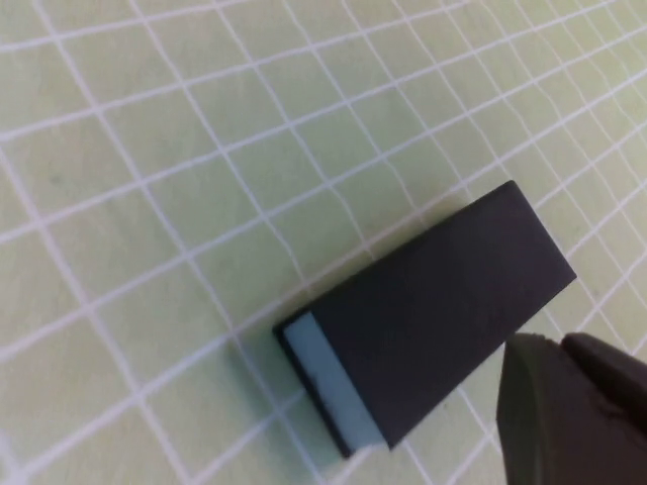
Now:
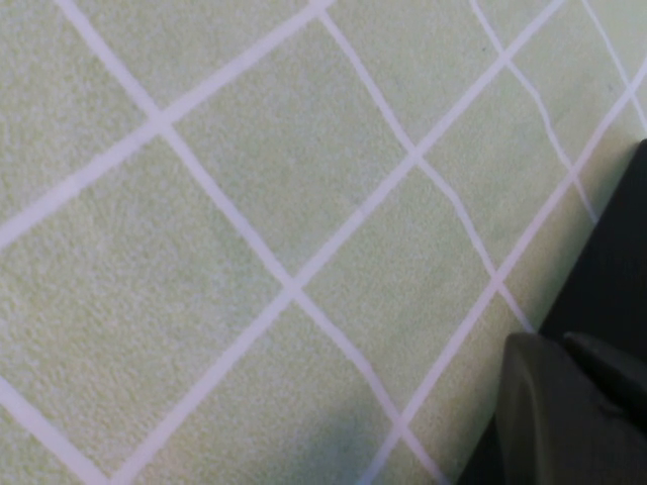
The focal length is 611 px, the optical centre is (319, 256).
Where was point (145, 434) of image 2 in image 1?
[201, 244]
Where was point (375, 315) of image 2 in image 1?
[298, 238]
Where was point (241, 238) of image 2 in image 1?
[244, 196]
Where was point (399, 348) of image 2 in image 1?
[308, 253]
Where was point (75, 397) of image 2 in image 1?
[180, 225]
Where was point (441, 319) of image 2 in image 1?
[331, 250]
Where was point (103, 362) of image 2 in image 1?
[190, 218]
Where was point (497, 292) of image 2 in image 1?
[364, 249]
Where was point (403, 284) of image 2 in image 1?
[313, 231]
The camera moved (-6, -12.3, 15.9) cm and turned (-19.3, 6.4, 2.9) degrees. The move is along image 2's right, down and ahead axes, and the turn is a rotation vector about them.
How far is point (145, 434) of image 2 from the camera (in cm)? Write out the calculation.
In image 1: (201, 244)
Lens distortion: small
Corrected for the turn = (201, 244) rotated by (19.3, -6.4, -2.9) degrees = (111, 33)
Shift in y = 33 - 434 = -401 px
Pixels from centre = 33 - 256 = -223 px
Depth = (focal length * move down - pixels from centre * move ahead) / shift = (611 * (-12.3) - (-223) * 15.9) / (-401) = (-7515.3 - (-3545.7)) / (-401) = -3969.6 / (-401) = 9.9 cm
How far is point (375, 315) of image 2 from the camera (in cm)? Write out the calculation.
In image 1: (298, 238)
Lens distortion: small
Corrected for the turn = (298, 238) rotated by (19.3, -6.4, -2.9) degrees = (218, 23)
Shift in y = 23 - 315 = -292 px
Pixels from centre = 23 - 256 = -233 px
Depth = (focal length * move down - pixels from centre * move ahead) / shift = (611 * (-12.3) - (-233) * 15.9) / (-292) = (-7515.3 - (-3704.7)) / (-292) = -3810.6 / (-292) = 13.0 cm
